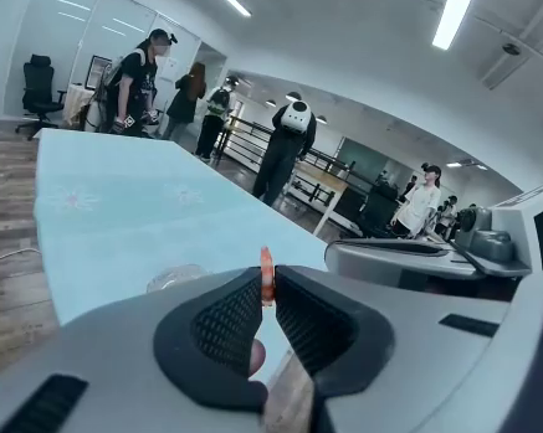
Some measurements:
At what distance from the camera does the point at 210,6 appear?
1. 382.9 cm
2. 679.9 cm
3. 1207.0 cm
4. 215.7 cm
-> 4. 215.7 cm
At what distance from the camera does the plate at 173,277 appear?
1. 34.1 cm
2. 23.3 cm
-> 1. 34.1 cm
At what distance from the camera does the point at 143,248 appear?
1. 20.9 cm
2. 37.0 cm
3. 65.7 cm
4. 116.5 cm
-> 2. 37.0 cm
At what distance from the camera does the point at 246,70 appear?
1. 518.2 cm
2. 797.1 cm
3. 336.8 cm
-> 3. 336.8 cm
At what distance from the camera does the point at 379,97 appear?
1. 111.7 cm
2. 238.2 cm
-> 2. 238.2 cm
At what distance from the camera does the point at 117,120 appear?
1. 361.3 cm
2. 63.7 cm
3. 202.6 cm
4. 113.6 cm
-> 4. 113.6 cm
